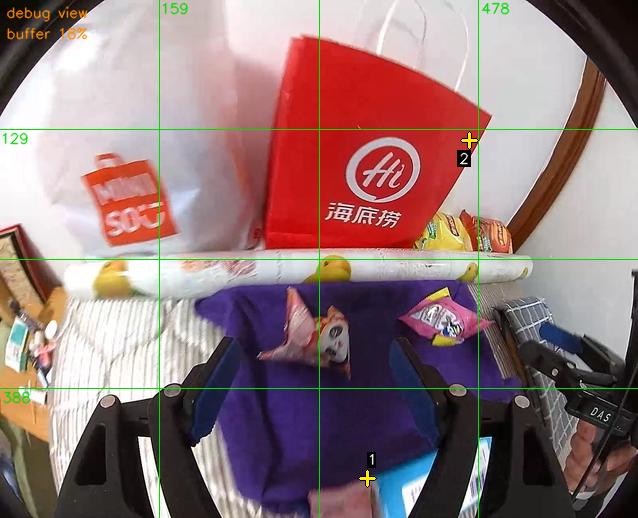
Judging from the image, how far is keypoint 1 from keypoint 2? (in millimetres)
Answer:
353
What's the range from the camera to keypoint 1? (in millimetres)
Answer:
145
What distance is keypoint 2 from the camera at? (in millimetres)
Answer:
208
